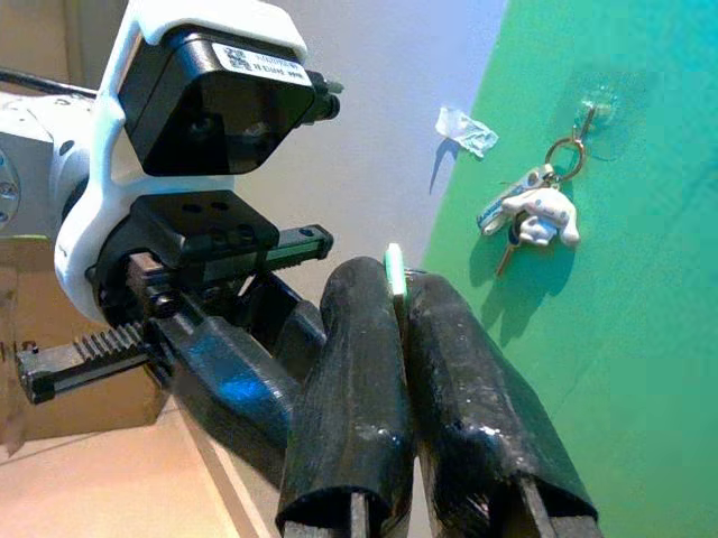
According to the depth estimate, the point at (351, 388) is 6.1 centimeters from the camera.
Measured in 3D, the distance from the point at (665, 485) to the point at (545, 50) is 28.9 centimeters.
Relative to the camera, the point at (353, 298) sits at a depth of 8.0 centimeters.
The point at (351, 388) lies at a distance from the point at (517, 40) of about 33.7 centimeters.
